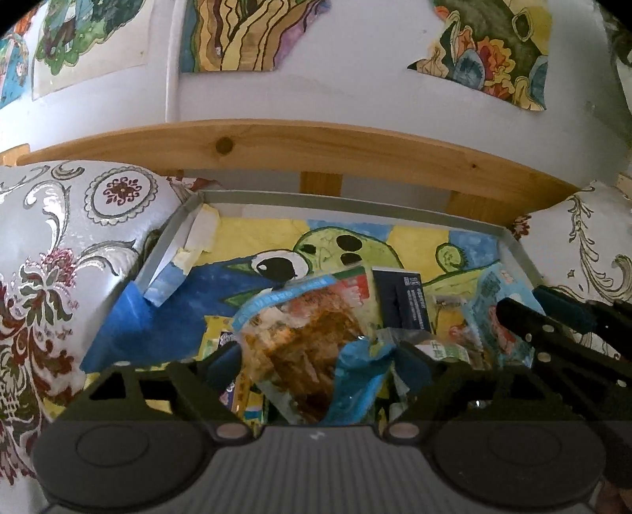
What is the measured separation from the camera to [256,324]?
5.87 inches

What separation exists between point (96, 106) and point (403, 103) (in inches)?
17.50

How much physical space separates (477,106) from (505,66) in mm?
91

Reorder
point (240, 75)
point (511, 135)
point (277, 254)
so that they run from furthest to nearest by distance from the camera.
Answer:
point (511, 135)
point (240, 75)
point (277, 254)

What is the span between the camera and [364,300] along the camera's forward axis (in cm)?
20.8

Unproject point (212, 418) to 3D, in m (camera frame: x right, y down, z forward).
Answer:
(-0.026, 0.036, 0.063)

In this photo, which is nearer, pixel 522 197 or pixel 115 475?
pixel 115 475

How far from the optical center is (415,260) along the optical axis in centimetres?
28.2

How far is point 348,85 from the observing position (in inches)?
12.30

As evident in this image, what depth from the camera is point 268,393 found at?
5.46 inches

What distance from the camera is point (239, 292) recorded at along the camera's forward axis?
23.4 centimetres

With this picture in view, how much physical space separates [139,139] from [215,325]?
0.245 m

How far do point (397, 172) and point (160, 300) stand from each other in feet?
0.889

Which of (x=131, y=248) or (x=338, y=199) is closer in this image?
(x=131, y=248)

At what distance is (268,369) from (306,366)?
0.019 meters

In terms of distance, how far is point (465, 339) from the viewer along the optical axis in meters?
0.205

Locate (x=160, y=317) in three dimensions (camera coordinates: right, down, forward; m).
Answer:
(-0.118, 0.032, 0.194)

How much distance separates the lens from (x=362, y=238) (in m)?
0.294

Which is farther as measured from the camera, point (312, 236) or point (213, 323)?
point (312, 236)

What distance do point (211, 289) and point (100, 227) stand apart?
112 mm

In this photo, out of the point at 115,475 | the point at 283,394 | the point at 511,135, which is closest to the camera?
the point at 115,475

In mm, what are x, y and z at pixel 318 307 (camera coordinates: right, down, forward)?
(0, 17, 156)

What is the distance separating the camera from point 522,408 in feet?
0.188
